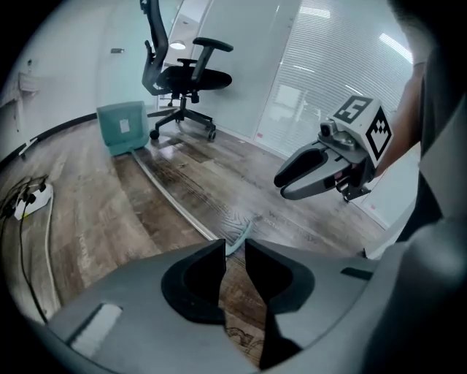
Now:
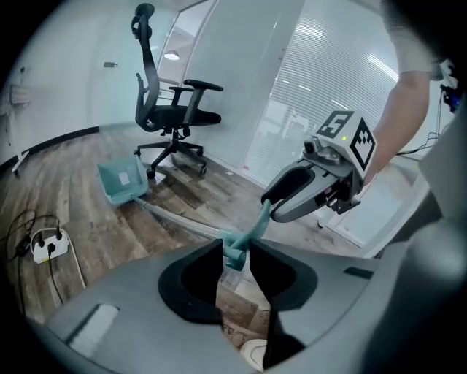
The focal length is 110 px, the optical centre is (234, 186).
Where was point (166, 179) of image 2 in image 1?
[171, 140]
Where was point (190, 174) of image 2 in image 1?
[197, 138]
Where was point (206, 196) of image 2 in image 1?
[214, 154]
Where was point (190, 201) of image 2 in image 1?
[195, 156]
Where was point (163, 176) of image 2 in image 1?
[168, 138]
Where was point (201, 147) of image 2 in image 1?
[211, 119]
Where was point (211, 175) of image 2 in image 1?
[222, 141]
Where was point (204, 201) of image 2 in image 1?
[212, 157]
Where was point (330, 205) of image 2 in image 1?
moved
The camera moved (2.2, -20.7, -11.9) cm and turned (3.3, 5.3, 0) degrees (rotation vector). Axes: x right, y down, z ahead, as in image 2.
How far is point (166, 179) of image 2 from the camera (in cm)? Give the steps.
In image 1: (171, 140)
Lens distortion: too large to triangulate
Depth by eye ≈ 70.8 cm
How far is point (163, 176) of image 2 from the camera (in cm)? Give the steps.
In image 1: (168, 138)
Lens distortion: too large to triangulate
Depth by eye ≈ 72.1 cm
